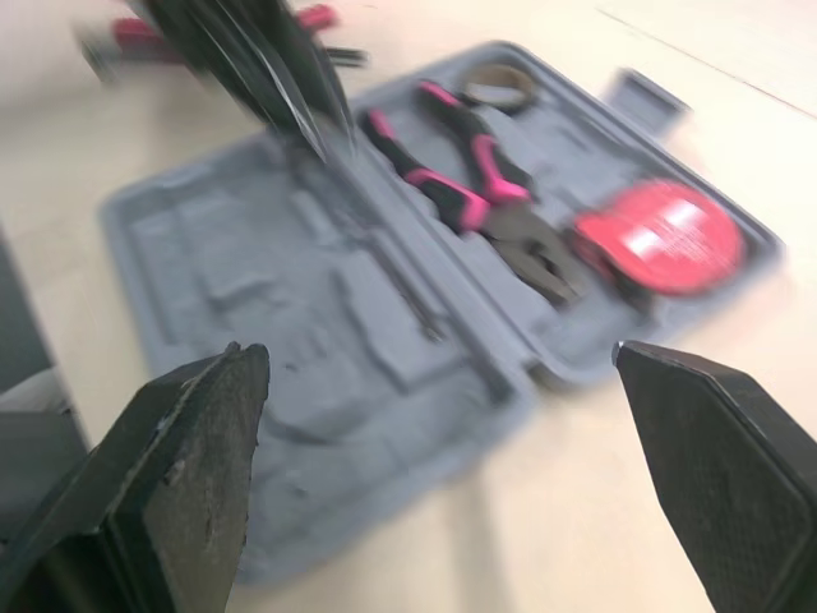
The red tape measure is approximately 6cm in width.
